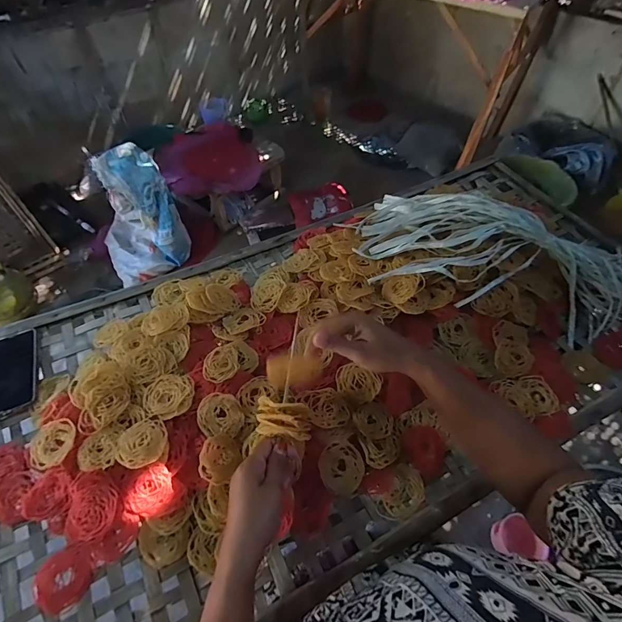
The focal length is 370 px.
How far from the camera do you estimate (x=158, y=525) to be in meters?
0.485

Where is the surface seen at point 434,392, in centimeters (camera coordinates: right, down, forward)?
(14.6, 9.6, 43.8)

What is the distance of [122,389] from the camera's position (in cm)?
55.7

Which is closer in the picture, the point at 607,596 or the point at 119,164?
the point at 607,596

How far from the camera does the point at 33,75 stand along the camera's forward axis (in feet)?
6.547

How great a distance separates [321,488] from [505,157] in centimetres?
249.5

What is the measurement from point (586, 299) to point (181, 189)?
1.978 meters

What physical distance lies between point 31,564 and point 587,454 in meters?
1.701

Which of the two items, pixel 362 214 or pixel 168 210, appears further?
pixel 168 210

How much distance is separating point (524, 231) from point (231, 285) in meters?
0.541

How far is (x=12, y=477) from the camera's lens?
0.511 meters

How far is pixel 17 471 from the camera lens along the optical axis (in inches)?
20.40

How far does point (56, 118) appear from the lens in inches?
84.50

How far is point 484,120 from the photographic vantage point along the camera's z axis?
219.4cm

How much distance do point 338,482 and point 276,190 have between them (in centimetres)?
212.8

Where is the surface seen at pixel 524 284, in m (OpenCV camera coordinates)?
(0.372, -0.047, 0.639)

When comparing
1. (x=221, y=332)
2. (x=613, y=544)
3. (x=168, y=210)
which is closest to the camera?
(x=613, y=544)

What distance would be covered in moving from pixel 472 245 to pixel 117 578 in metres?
0.681

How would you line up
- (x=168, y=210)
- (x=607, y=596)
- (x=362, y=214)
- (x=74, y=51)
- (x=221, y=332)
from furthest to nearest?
(x=74, y=51)
(x=168, y=210)
(x=362, y=214)
(x=221, y=332)
(x=607, y=596)

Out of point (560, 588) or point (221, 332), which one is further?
point (221, 332)

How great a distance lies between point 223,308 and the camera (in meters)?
0.664

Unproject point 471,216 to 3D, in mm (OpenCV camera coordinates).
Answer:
(292, -173, 664)

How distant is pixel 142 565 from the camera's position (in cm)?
46.7
